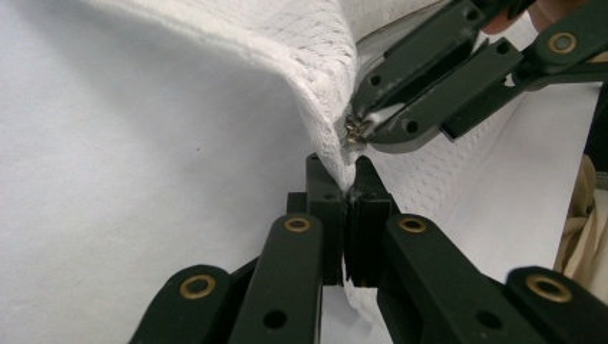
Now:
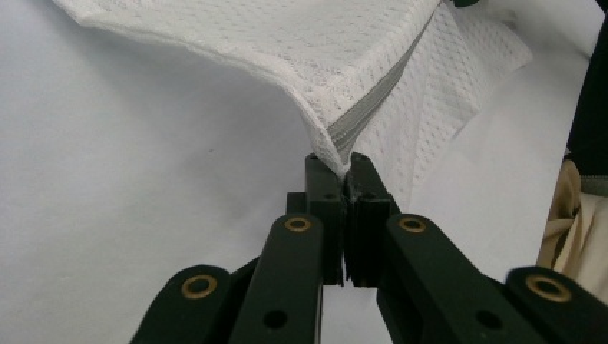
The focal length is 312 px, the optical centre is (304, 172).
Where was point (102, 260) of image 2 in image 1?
[73, 278]
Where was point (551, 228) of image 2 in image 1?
[565, 229]
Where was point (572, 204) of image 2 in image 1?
[586, 202]
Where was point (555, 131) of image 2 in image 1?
[574, 125]
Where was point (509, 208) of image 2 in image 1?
[525, 209]
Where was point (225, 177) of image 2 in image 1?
[217, 179]
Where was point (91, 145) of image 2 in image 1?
[59, 144]
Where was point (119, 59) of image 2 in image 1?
[94, 42]
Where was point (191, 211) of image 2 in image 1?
[177, 219]
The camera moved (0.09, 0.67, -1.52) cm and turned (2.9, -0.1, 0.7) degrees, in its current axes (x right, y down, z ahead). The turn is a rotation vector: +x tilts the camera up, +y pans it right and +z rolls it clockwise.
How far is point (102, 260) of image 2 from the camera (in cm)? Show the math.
Match in image 1: (73, 278)
Lens distortion: small
Without the rotation = (73, 278) rotated by (-2.9, 0.1, -0.7) degrees = (71, 299)
Parallax in y = 299 − 260 = 39 px
Pixels from centre = 299 − 172 = 127 px
Depth = (focal length × move down − pixels from centre × move ahead) ÷ parallax = (312 × 0.67 − 127 × (-1.52)) ÷ 39 = (209.04 − (-193.04)) ÷ 39 = 402.08 ÷ 39 = 10.3 cm
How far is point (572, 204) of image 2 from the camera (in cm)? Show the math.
Match in image 1: (586, 202)
Lens distortion: small
Without the rotation = (586, 202) rotated by (-2.9, 0.1, -0.7) degrees = (589, 215)
Parallax in x = 589 − 572 = 17 px
Pixels from centre = 589 − 304 = 285 px
Depth = (focal length × move right − pixels from centre × move ahead) ÷ parallax = (312 × 0.09 − 285 × (-1.52)) ÷ 17 = (28.08 − (-433.2)) ÷ 17 = 461.28 ÷ 17 = 27.1 cm
